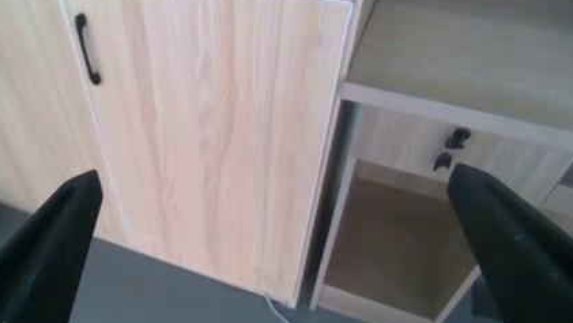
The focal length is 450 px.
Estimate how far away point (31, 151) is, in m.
0.948
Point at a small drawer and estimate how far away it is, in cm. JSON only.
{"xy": [399, 139], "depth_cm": 62.5}
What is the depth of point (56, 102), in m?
0.805
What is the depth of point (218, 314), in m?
1.062
